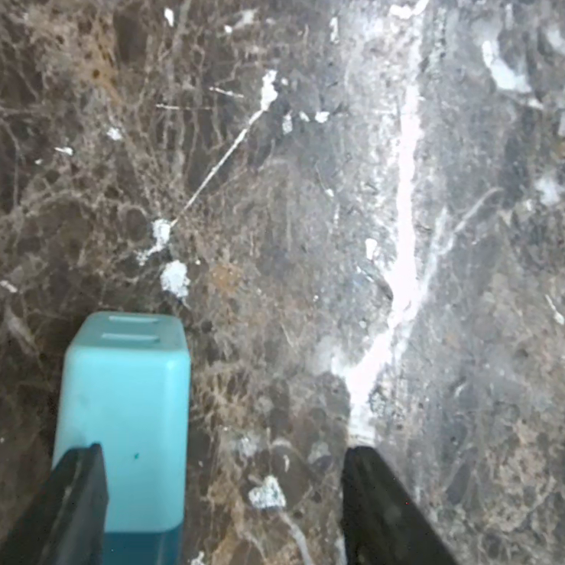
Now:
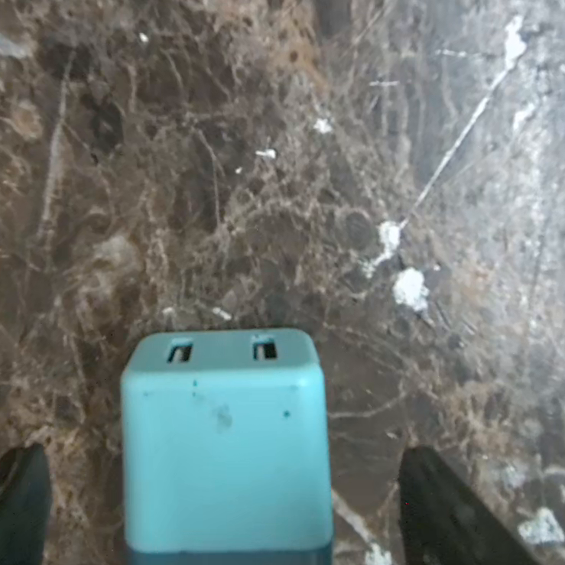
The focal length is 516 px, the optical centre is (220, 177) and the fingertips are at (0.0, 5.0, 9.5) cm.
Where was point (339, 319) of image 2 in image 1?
[113, 300]
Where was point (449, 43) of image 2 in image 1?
[220, 83]
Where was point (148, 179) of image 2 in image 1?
out of view
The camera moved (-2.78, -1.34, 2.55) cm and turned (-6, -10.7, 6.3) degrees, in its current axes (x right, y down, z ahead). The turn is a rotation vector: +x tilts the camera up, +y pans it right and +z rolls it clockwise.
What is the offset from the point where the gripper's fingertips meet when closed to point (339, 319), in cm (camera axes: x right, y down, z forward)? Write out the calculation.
Same point in image 1: (113, 300)
Lens distortion: small
With the camera's turn undone = (113, 300) rotated by (6, 10.7, -6.3) degrees = (222, 248)
Shift in x = 222 - 339 = -117 px
Pixels from centre = 222 - 220 = 2 px
Depth = (focal length * move right - pixels from centre * move ahead) / shift = (516 * (-2.78) - 2 * 2.55) / (-117) = (-1434.48 - 5.1) / (-117) = -1439.58 / (-117) = 12.3 cm
Right of the camera ≈ 2.8 cm
Down from the camera ≈ 3.2 cm
From the fingertips = (right, down, depth) - fingertips = (2.8, 3.2, 12.3) - (0.0, 5.0, 9.5) = (2.8, -1.8, 2.8) cm
Is that point where the fingertips would close? no
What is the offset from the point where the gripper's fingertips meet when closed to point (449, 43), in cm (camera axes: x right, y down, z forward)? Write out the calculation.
Same point in image 1: (220, 83)
Lens distortion: small
With the camera's turn undone = (220, 83) rotated by (6, 10.7, -6.3) degrees = (305, 19)
Shift in x = 305 - 449 = -144 px
Pixels from centre = 305 - 220 = 85 px
Depth = (focal length * move right - pixels from centre * move ahead) / shift = (516 * (-2.78) - 85 * 2.55) / (-144) = (-1434.48 - 216.75) / (-144) = -1651.23 / (-144) = 11.5 cm
Right of the camera ≈ 5.1 cm
Down from the camera ≈ -2.8 cm
From the fingertips = (right, down, depth) - fingertips = (5.1, -2.8, 11.5) - (0.0, 5.0, 9.5) = (5.1, -7.8, 2.0) cm
Is that point where the fingertips would close? no
